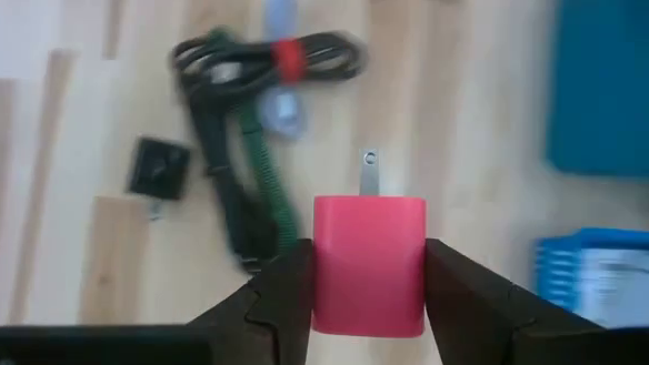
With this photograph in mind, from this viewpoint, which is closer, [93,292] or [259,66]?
[259,66]

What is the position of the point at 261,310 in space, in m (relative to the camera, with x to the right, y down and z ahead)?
(-0.011, 0.023, 0.064)

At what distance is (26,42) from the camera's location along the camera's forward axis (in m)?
0.259

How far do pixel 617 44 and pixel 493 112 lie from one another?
12.9 centimetres

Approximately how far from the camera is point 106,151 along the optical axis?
0.260m

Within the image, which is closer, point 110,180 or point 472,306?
point 472,306

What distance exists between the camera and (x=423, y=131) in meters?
0.285

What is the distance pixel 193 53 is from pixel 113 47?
3.32 inches

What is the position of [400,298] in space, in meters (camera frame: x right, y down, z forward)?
(0.020, 0.031, 0.094)

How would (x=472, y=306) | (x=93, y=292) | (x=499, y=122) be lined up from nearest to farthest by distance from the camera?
(x=472, y=306)
(x=93, y=292)
(x=499, y=122)

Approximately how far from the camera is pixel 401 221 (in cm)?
9.7

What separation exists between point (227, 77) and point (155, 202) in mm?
107

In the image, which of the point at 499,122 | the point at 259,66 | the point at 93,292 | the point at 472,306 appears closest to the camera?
the point at 472,306

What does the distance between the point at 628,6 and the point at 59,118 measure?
0.464m

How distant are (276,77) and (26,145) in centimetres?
18.3

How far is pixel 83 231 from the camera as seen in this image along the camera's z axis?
0.256m

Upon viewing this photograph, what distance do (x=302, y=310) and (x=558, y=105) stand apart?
30.4 centimetres

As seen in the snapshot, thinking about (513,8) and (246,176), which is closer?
(246,176)

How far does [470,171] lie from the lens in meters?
0.288

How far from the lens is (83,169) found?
0.258 metres

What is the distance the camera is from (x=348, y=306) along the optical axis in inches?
3.75

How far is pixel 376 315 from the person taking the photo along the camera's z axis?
94mm

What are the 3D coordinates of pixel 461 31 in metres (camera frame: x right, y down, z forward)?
(0.112, -0.123, 0.292)
